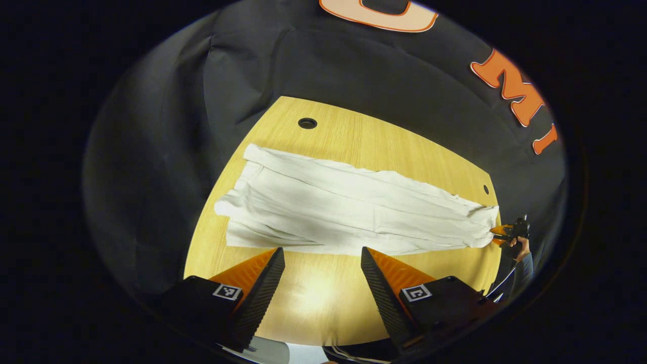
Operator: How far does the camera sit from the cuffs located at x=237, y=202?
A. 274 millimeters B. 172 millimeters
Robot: A
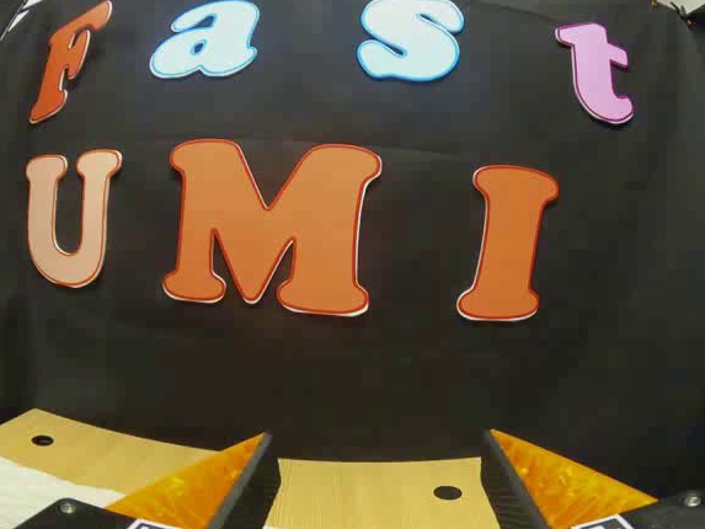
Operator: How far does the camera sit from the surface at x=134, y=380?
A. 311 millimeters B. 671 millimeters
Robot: B
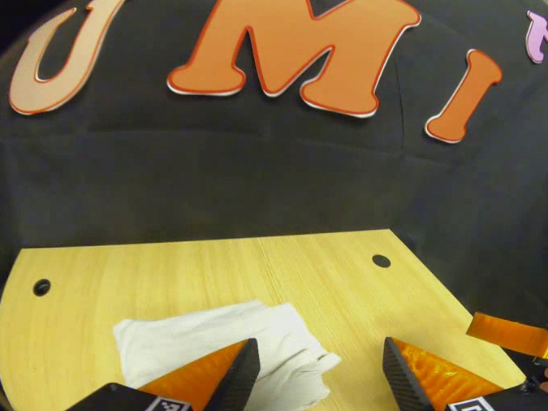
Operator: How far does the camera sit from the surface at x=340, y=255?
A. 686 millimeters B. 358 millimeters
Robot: A
